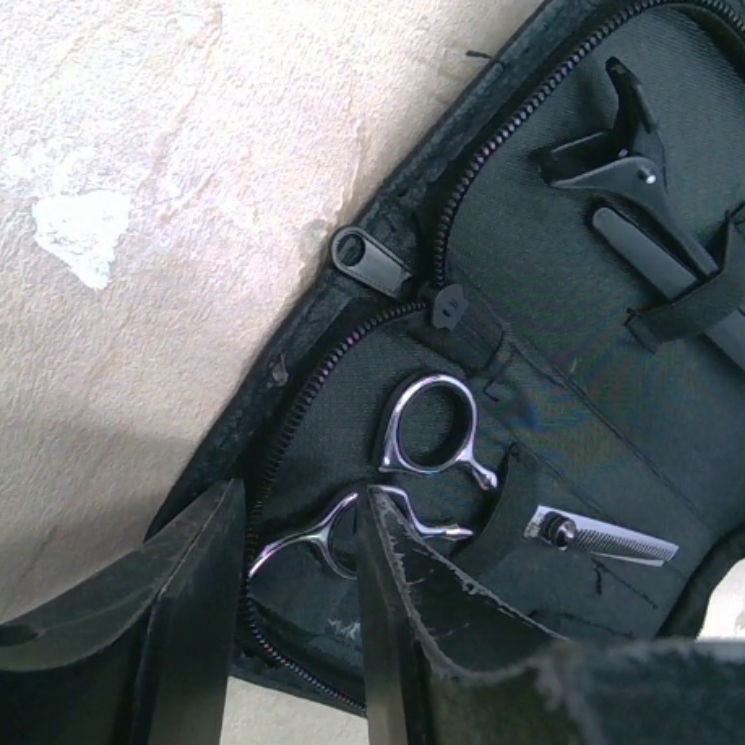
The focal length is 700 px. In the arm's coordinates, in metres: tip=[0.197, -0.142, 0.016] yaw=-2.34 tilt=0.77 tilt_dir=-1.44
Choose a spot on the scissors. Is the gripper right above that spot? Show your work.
Scissors: pixel (437, 382)
Going straight down, the gripper lands at: (277, 483)
Gap right in the picture ≈ 0.041 m
Gap up in the picture ≈ 0.019 m
Picture right, in the arm's axes = (cos(yaw), sin(yaw)) = (cos(-2.34), sin(-2.34)) = (-0.696, -0.718)
Picture up, in the arm's axes = (-sin(yaw), cos(yaw)) = (0.718, -0.696)
Move = gap right · picture right + gap up · picture up = 0.041 · (-0.696, -0.718) + 0.019 · (0.718, -0.696) = (-0.015, -0.043) m
Goal = tip + move = (0.197, -0.142) + (-0.015, -0.043) = (0.182, -0.185) m
Distance to move = √((-0.015)² + (-0.043)²) = 0.046 m
Lined up (within 0.02 m)? 0.046 ≥ 0.02, so no
